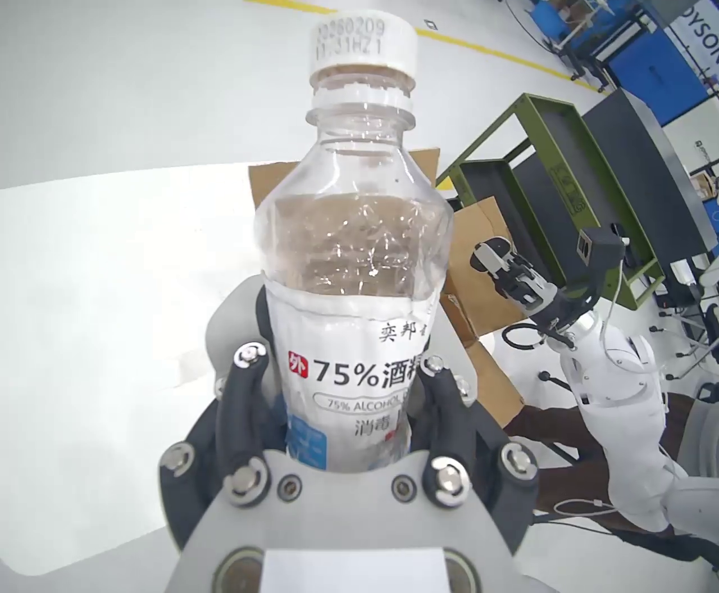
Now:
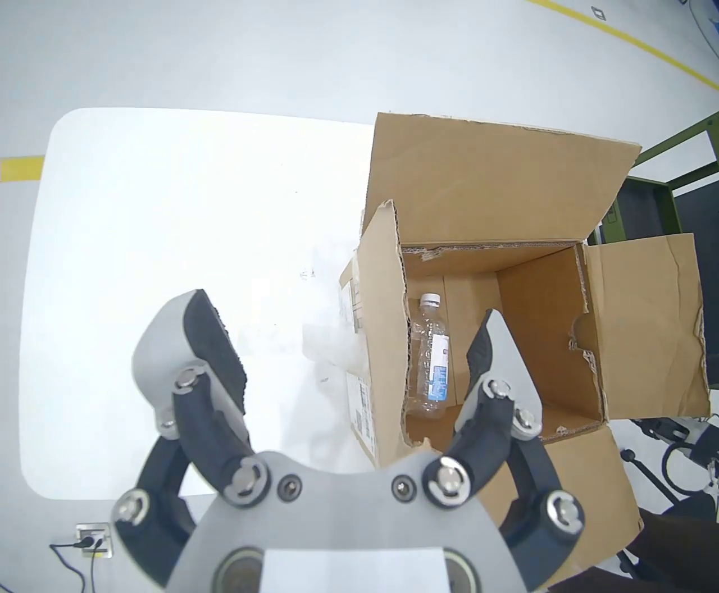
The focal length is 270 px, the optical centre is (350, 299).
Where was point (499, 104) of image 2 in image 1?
hidden
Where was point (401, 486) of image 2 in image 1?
on the gripper
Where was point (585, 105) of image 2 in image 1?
[433, 108]
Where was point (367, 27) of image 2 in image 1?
[230, 68]
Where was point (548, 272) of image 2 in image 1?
hidden
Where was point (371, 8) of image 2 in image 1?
[230, 50]
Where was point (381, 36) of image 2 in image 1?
[245, 74]
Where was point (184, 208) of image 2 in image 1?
[96, 268]
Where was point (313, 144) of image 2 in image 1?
[205, 188]
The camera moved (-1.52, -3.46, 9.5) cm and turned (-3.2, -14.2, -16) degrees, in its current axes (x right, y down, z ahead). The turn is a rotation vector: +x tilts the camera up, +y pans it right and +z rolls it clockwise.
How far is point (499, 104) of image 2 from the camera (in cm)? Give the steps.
In image 1: hidden, so can't triangulate
Estimated depth ≈ 134.7 cm
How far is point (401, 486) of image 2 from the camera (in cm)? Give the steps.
In image 1: it moves with the camera, so can't triangulate
Estimated depth ≈ 5.5 cm
